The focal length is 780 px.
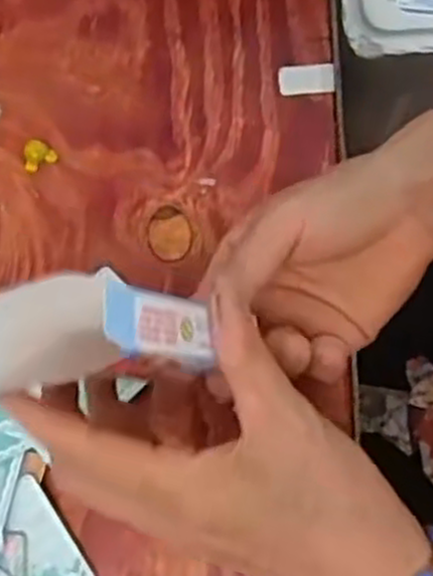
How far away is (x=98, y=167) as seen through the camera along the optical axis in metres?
0.430

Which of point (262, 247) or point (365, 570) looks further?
point (262, 247)

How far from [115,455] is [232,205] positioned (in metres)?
0.183

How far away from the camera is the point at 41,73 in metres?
0.441

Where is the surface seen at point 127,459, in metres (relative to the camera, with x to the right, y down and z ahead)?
(-0.030, 0.058, 0.277)

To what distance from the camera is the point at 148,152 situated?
42.9 cm

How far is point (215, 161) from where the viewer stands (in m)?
0.425

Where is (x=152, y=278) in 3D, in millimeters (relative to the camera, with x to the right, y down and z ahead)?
(-34, -6, 415)

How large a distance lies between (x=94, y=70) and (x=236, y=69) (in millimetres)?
81

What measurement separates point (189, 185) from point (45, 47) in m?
0.119

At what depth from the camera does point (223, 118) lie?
1.417 ft

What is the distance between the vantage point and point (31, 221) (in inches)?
16.78

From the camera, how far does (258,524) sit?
0.272 metres

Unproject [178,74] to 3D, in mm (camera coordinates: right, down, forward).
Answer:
(-22, -122, 438)

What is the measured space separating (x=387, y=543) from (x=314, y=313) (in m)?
0.113

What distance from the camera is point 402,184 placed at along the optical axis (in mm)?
336

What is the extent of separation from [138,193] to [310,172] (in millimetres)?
96

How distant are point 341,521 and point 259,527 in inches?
1.11

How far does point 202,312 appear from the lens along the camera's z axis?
0.292 meters
